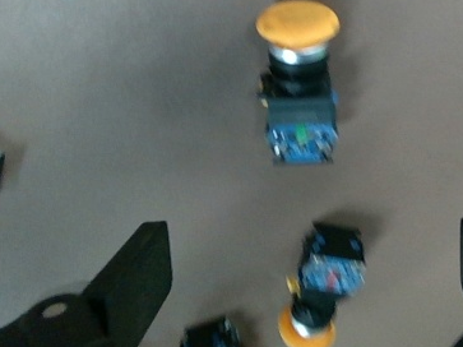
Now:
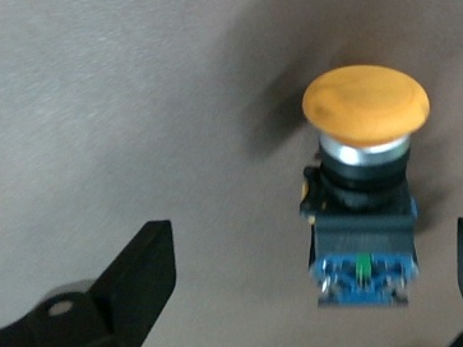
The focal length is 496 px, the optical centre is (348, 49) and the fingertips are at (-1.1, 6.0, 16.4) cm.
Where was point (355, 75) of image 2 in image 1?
[289, 6]
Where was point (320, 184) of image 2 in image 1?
[271, 81]
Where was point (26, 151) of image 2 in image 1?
[65, 67]
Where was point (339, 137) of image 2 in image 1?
[281, 45]
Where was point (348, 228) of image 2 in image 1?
[289, 108]
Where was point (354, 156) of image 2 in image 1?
[292, 58]
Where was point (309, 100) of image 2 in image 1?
[260, 23]
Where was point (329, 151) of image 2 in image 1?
[275, 55]
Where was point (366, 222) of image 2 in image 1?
[301, 103]
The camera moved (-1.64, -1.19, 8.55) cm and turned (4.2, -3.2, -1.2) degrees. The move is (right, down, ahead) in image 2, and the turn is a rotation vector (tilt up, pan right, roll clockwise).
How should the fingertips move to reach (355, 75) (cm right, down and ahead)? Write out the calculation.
Match in image 1: (289, 6)
Lens distortion: small
Corrected for the turn = (289, 6) rotated by (-4.2, 3.2, 1.2) degrees = (318, 42)
Parallax in x = 318 - 355 = -37 px
Pixels from centre = 318 - 348 = -30 px
Depth = (focal length * move right - pixels from centre * move ahead) / parallax = (496 * (-1.64) - (-30) * 8.55) / (-37) = (-813.44 - (-256.5)) / (-37) = -556.94 / (-37) = 15.1 cm
Right of the camera = (x - centre x) * depth / focal length = (355 - 348) * 15.1 / 496 = 0.2 cm
Down from the camera = (y - centre y) * depth / focal length = (75 - 49) * 15.1 / 496 = 0.8 cm
From the fingertips = (right, down, depth) - fingertips = (0.2, 0.8, 15.1) - (-1.1, 6.0, 16.4) = (1.3, -5.2, -1.3) cm
Is that point where the fingertips would close? no
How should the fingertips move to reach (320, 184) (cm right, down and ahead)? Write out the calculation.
Match in image 1: (271, 81)
Lens distortion: small
Corrected for the turn = (271, 81) rotated by (-4.2, 3.2, 1.2) degrees = (298, 116)
Parallax in y = 116 - 184 = -68 px
Pixels from centre = 116 - 49 = 67 px
Depth = (focal length * move down - pixels from centre * move ahead) / parallax = (496 * (-1.19) - 67 * 8.55) / (-68) = (-590.24 - 572.85) / (-68) = -1163.09 / (-68) = 17.1 cm
Right of the camera = (x - centre x) * depth / focal length = (320 - 348) * 17.1 / 496 = -1.0 cm
Down from the camera = (y - centre y) * depth / focal length = (184 - 49) * 17.1 / 496 = 4.7 cm
From the fingertips = (right, down, depth) - fingertips = (-1.0, 4.7, 17.1) - (-1.1, 6.0, 16.4) = (0.1, -1.3, 0.7) cm
Is that point where the fingertips would close? maybe
